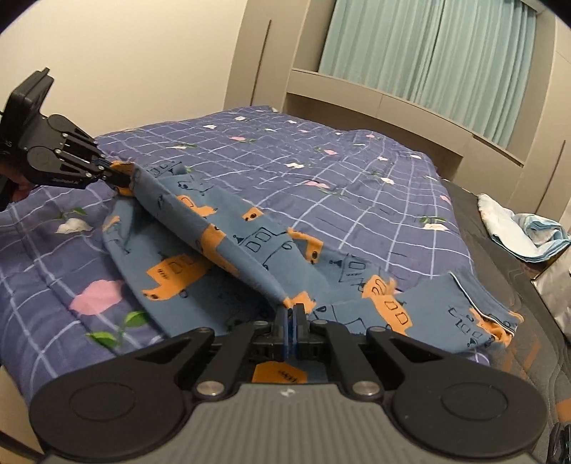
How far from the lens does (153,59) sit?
3.809ft

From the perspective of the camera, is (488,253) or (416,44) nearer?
(488,253)

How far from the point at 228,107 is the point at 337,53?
1.063 metres

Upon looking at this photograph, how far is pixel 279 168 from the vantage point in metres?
0.571

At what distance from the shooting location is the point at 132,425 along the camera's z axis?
0.121 ft

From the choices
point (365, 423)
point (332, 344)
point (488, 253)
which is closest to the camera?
point (365, 423)

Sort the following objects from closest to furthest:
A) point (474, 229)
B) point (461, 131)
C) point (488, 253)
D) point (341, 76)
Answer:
point (488, 253), point (474, 229), point (461, 131), point (341, 76)

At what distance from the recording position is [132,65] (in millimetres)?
1059

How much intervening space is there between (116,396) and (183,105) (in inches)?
78.58

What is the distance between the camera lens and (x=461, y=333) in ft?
0.664

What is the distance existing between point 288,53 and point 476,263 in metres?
1.868

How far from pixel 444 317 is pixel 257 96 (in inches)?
81.70

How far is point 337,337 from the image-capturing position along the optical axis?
8.6cm

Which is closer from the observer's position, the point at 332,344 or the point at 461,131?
the point at 332,344

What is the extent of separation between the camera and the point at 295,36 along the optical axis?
58.20 inches

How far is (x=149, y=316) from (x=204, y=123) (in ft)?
2.728

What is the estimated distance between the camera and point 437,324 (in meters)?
0.211

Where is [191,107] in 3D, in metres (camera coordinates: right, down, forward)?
(-0.716, -1.032, 1.673)

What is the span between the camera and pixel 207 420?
1.73 inches

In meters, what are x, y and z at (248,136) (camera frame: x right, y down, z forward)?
(-0.122, -0.337, 0.752)

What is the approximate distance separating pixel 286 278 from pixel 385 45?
2.338 m

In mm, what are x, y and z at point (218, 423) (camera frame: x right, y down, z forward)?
(-14, 36, 43)

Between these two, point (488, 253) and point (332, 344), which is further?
point (488, 253)
